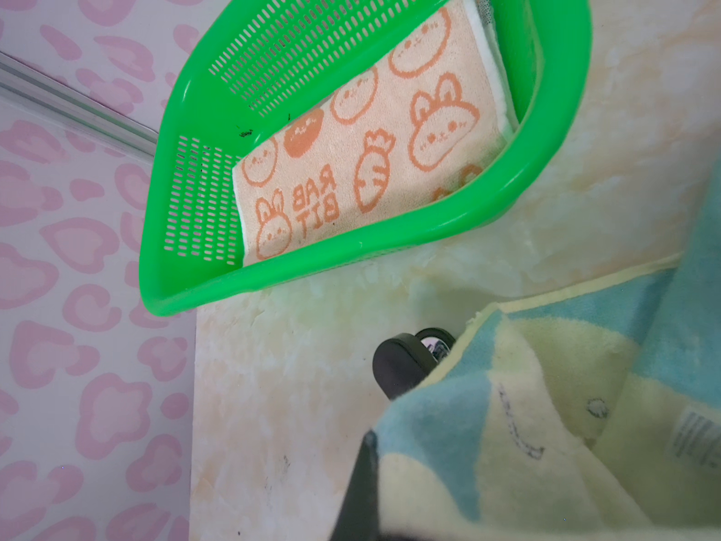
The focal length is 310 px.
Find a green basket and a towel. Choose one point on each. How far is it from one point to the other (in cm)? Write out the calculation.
Green basket: pixel (277, 52), depth: about 31.1 cm
Towel: pixel (408, 132), depth: about 21.7 cm
Offset in the image plane: about 17.0 cm
Depth offset = 31.1 - 21.7 = 9.4 cm
Straight-line distance = sqrt(offset in the image plane^2 + depth offset^2) = sqrt(17.0^2 + 9.4^2) = 19.4 cm
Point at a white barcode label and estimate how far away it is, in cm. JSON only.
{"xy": [704, 445], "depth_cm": 12.5}
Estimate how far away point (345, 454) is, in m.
0.242
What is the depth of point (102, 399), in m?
0.378
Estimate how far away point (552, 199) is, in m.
0.191
